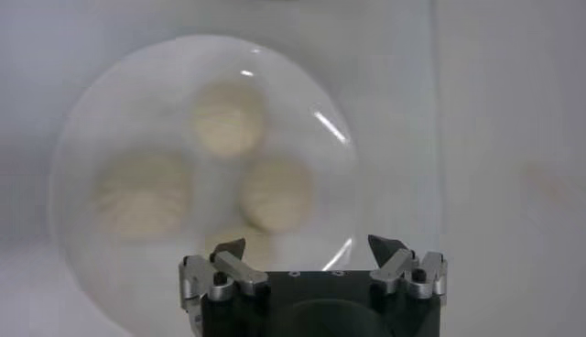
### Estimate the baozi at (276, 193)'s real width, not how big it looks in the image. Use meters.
0.084 meters.

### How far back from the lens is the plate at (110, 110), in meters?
0.264 meters.

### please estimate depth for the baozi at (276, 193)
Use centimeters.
34.0 centimeters.

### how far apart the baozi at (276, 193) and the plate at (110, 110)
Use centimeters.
17.9 centimeters.

